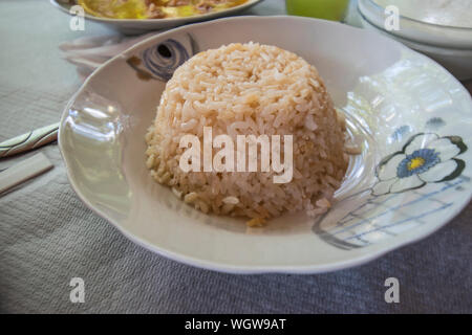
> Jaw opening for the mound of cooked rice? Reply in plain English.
The mound of cooked rice is roughly 0.105 metres across.
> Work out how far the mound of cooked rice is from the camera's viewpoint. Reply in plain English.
The mound of cooked rice is at a depth of 0.277 metres.
